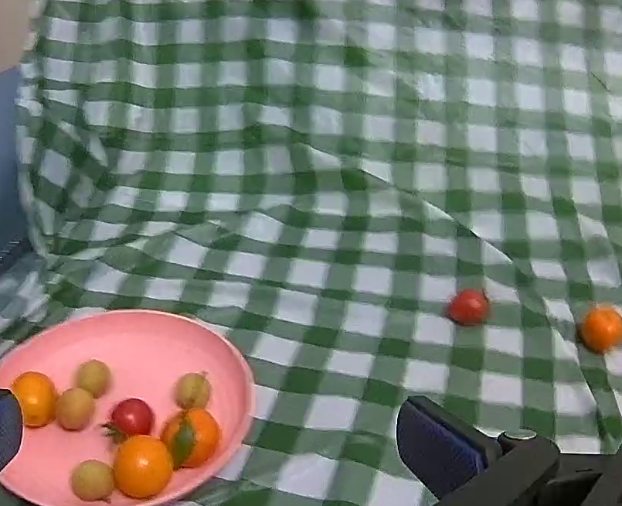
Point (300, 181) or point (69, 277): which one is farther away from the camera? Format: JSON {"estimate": "point (300, 181)"}
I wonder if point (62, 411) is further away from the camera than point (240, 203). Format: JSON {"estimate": false}
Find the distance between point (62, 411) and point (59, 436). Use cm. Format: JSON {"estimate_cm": 1.9}
